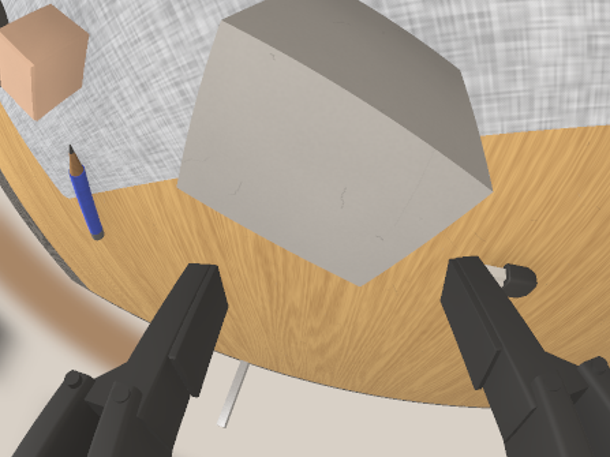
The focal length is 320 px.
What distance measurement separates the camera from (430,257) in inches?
6.56

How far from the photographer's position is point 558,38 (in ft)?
0.221

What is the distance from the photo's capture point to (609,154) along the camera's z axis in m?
0.088

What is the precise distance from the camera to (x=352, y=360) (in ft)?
1.094

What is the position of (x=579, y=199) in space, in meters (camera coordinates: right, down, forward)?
(0.125, -0.009, 0.109)

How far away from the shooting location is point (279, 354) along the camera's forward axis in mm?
387

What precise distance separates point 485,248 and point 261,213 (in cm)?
12.9

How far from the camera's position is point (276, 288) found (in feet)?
0.801

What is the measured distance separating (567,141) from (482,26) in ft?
0.193

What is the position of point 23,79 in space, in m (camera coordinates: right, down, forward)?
(-0.136, -0.063, 0.100)

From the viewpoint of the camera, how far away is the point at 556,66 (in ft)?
0.244

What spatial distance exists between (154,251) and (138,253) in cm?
3.3

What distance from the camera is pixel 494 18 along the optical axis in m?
0.072
